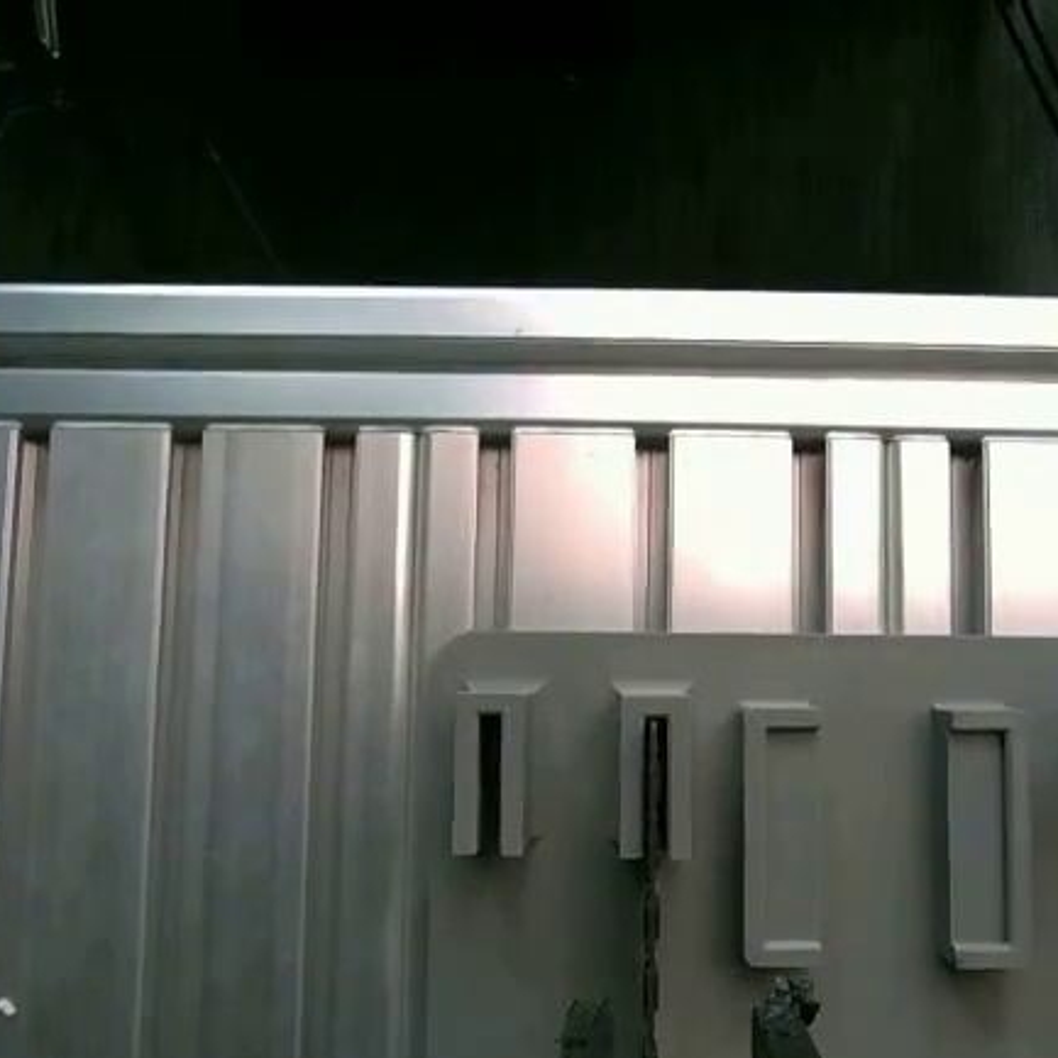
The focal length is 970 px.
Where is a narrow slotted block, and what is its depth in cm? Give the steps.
Position in the image: (981, 739)
Endpoints: (981, 704), (984, 968)
Span in the image = sqrt((984 - 981)^2 + (968 - 704)^2) = 264 px
Real span: about 6.0 cm
Depth = focal length * real span / span in the image = 970 * 6.0 / 264 = 22.0 cm
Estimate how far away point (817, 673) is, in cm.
23.4
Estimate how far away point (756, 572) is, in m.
0.24
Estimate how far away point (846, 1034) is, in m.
0.23
